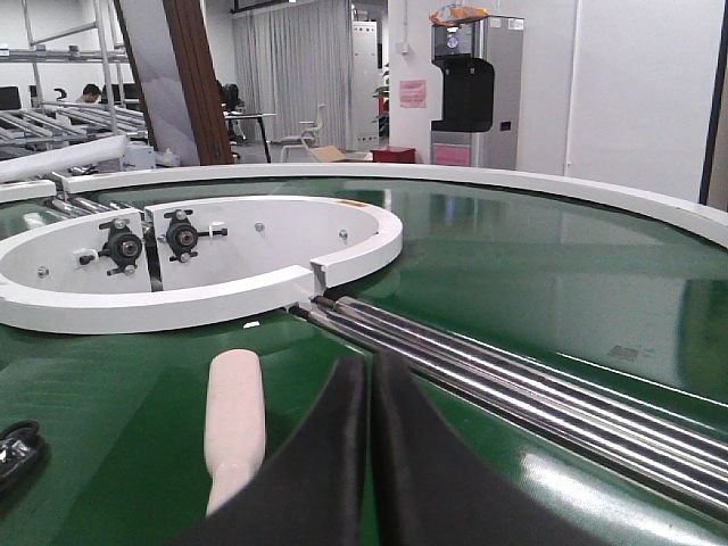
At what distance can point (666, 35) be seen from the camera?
3002 millimetres

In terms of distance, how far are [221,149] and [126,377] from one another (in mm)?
1669

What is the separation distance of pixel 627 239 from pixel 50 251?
3.086 ft

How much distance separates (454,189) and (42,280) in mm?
924

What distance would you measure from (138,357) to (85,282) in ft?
1.604

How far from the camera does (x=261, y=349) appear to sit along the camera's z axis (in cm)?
57.2

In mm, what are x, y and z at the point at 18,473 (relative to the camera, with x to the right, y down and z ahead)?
(-235, 150, 383)

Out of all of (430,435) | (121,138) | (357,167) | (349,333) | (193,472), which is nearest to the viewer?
(430,435)

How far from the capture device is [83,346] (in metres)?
0.586

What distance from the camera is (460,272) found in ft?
2.613

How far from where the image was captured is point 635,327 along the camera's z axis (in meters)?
0.600

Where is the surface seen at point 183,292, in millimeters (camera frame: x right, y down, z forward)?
(-203, 45, 632)

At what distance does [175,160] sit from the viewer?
218.4 centimetres

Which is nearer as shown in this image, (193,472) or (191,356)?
(193,472)

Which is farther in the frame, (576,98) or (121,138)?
(576,98)

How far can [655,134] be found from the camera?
3.154 m

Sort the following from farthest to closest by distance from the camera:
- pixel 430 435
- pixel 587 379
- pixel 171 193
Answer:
1. pixel 171 193
2. pixel 587 379
3. pixel 430 435

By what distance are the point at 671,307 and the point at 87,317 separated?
2.130 feet

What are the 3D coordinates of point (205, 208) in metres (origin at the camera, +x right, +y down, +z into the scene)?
(-0.321, -0.090, 1.137)

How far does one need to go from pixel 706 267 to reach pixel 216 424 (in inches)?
28.19

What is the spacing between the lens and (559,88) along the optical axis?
136.57 inches

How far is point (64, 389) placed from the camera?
1.665 feet

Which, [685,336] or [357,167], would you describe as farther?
[357,167]
